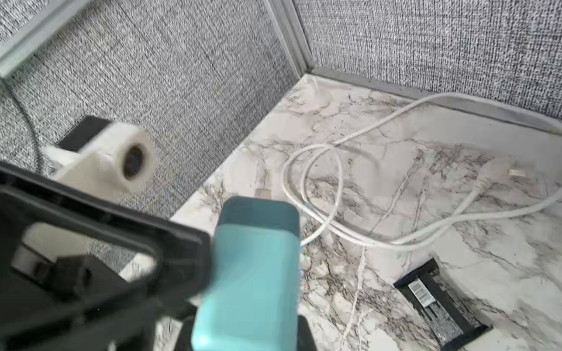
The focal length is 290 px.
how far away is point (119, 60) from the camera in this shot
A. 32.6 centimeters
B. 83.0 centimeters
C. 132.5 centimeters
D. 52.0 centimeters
D
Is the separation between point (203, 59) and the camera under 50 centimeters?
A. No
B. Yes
A
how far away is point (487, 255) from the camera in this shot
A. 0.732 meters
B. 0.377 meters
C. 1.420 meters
B
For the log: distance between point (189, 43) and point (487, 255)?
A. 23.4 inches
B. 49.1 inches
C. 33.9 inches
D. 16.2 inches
A
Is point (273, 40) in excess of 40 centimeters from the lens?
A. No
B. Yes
B
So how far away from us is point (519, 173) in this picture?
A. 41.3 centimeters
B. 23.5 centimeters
A
